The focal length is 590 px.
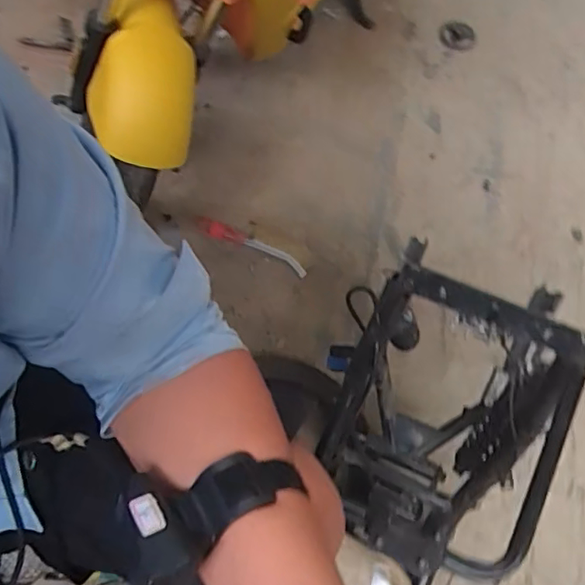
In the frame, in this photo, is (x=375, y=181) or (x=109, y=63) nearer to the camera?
(x=109, y=63)

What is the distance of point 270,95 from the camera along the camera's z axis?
120.5cm

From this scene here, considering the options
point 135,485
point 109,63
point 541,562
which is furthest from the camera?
point 541,562

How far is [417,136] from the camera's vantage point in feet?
3.980

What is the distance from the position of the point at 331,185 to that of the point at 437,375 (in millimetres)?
421

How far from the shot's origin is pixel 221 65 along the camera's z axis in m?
1.211

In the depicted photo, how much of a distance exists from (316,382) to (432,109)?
63.4 centimetres

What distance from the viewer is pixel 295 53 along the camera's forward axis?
1.221 meters

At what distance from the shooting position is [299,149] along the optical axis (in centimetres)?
118.4

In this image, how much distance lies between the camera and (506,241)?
1.159 meters

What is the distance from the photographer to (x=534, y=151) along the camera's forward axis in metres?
1.193

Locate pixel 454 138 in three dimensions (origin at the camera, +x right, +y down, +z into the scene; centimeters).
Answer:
(33.2, -31.6, 121.0)

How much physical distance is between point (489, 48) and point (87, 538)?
1.260 meters

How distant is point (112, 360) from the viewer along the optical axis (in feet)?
1.201

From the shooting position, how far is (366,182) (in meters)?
1.183

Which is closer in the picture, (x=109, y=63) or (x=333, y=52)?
(x=109, y=63)

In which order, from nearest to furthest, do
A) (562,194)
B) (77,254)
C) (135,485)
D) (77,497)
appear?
(77,254) < (135,485) < (77,497) < (562,194)

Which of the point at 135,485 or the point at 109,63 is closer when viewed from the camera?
the point at 135,485

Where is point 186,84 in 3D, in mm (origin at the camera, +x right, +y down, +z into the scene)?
(-148, -292, 826)

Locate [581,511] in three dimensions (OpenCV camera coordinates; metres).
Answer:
(0.497, 0.377, 1.013)

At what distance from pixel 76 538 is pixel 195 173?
0.880m

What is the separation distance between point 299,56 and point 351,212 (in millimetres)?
354

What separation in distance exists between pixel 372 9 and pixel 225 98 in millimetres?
399
